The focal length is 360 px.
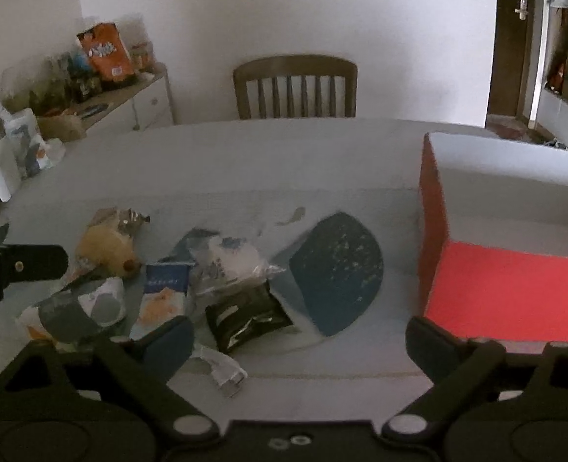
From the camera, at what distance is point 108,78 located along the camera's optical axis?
45.14 inches

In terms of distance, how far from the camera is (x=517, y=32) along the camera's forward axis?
2.300 metres

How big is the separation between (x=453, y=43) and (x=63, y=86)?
1430mm

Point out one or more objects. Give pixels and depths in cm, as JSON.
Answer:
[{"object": "black packet", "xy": [247, 317], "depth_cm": 30.8}, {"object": "open red box", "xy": [550, 292], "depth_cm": 23.6}]

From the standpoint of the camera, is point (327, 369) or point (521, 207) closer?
point (327, 369)

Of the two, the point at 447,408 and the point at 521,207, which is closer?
the point at 447,408

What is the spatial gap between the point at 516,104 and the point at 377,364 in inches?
133.81

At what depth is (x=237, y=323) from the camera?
1.005 ft

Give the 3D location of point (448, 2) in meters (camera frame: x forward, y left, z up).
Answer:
(1.052, -0.595, 0.846)

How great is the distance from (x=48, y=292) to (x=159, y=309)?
21.4cm

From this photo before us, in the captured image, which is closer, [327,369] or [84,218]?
[327,369]

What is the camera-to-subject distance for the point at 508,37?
2352mm

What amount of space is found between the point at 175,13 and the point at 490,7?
3.968 ft

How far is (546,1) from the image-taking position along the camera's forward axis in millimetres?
1918

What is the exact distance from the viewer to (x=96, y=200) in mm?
567

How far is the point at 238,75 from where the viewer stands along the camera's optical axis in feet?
4.145

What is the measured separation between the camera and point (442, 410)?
0.060 meters

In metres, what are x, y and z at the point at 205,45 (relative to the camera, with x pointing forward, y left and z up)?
(1.260, 0.310, 0.715)
